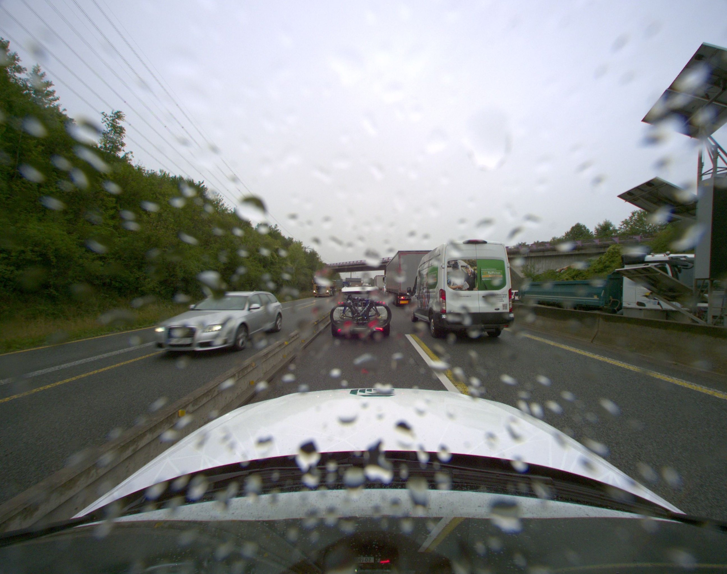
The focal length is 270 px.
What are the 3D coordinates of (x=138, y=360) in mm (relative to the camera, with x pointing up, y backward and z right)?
(-1594, -5843, -4933)

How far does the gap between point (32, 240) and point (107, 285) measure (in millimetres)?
4847

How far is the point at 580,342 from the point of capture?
7.25m

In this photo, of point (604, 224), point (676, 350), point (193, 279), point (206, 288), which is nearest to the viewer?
point (676, 350)

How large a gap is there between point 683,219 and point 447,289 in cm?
565

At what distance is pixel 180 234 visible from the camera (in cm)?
2236

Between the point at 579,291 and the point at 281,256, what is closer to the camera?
the point at 579,291

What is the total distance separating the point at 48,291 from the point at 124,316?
252 centimetres

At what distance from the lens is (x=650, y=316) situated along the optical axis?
22.5 feet

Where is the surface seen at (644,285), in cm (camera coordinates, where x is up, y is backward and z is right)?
(-1, -771, 781)

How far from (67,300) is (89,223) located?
5762 mm

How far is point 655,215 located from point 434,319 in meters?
6.92

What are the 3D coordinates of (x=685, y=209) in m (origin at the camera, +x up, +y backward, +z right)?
(1.89, -6.88, 8.01)

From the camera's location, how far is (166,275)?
1663cm

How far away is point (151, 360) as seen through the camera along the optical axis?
5.96 meters

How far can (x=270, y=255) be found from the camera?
39350mm

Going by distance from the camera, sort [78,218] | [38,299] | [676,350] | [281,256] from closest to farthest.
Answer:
1. [676,350]
2. [38,299]
3. [78,218]
4. [281,256]

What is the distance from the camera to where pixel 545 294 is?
14609 millimetres

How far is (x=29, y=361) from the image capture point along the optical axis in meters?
5.90

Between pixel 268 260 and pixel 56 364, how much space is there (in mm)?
32294

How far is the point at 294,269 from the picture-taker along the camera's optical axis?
41782 millimetres

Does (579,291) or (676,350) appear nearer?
(676,350)

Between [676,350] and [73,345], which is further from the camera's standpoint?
[73,345]
